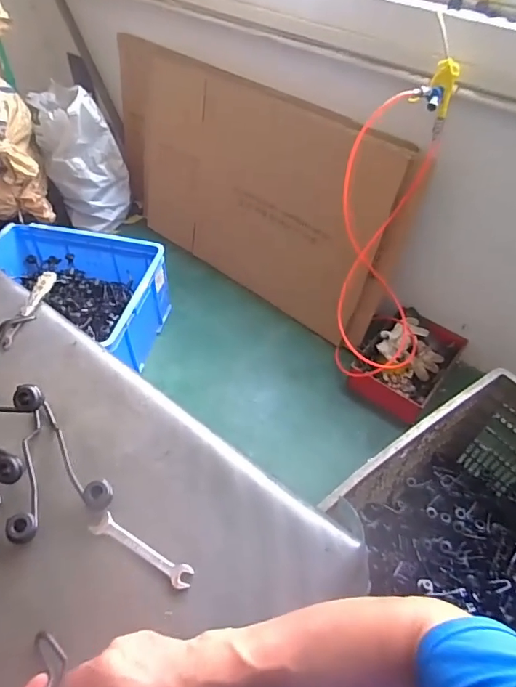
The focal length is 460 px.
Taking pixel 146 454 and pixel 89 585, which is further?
pixel 146 454

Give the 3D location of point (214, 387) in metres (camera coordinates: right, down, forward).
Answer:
(-0.158, 0.161, 1.693)

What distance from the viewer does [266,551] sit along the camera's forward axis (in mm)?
545

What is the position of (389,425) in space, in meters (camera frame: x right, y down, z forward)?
(0.421, 0.263, 1.479)

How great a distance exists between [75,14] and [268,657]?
248.9cm

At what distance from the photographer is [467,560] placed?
1189mm

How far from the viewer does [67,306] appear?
1.60 metres

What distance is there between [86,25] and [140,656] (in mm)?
2429

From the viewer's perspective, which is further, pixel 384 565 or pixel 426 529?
pixel 426 529

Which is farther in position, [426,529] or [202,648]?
[426,529]

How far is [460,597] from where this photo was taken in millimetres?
1069

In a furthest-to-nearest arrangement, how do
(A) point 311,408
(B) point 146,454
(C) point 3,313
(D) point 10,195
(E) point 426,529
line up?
(D) point 10,195 → (A) point 311,408 → (E) point 426,529 → (C) point 3,313 → (B) point 146,454

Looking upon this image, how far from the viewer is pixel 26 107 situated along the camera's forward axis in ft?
6.03

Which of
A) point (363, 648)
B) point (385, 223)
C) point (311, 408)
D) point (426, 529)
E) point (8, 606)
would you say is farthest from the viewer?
point (311, 408)

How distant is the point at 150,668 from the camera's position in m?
0.40

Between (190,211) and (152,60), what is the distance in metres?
0.57

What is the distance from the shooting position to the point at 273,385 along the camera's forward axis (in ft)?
5.49

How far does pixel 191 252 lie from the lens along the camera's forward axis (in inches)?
80.82

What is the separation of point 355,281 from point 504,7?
2.522 ft

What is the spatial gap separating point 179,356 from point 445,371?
0.94 m

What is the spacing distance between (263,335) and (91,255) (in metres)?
0.71

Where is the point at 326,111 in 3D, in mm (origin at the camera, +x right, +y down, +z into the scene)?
(217, -733, 1463)

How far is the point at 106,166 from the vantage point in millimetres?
1980
